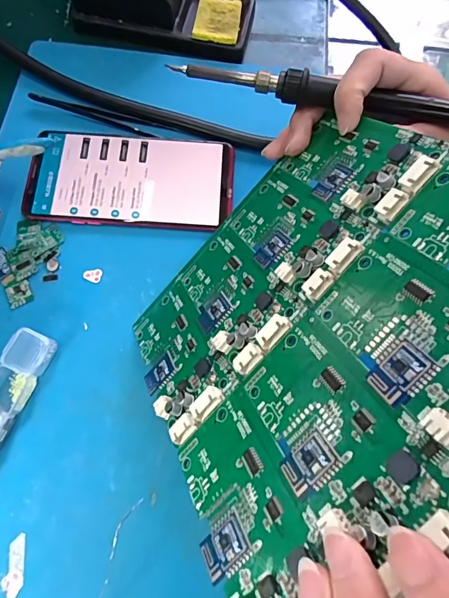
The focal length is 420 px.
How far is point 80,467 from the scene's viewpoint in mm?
267

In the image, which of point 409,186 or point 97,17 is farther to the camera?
point 97,17

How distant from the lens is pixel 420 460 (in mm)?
144

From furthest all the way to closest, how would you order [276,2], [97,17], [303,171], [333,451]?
[276,2], [97,17], [303,171], [333,451]

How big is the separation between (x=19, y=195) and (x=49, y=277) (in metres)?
0.068

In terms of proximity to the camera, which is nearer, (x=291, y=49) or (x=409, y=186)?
(x=409, y=186)

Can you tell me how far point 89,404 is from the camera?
10.86 inches

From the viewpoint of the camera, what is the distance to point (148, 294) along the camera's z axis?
0.967 feet

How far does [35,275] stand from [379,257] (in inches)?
8.94

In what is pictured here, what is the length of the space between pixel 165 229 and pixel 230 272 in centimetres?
8.5

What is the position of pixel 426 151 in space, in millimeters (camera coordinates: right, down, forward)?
(91, -68, 188)

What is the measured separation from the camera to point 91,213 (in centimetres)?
29.9

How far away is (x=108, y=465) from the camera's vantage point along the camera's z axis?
269mm

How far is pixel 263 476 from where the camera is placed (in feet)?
0.588

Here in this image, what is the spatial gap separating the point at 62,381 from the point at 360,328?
19.4cm

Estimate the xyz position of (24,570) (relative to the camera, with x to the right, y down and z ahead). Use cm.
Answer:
(-11.4, 15.2, 25.7)

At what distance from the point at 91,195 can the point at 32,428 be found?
160mm

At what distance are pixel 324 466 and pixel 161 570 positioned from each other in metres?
0.152

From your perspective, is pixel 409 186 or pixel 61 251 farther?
pixel 61 251

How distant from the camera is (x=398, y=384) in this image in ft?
0.513

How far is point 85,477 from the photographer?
0.266 meters

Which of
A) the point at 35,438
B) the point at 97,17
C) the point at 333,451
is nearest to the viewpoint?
the point at 333,451

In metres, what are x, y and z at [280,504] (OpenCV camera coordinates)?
(0.020, 0.075, 0.170)
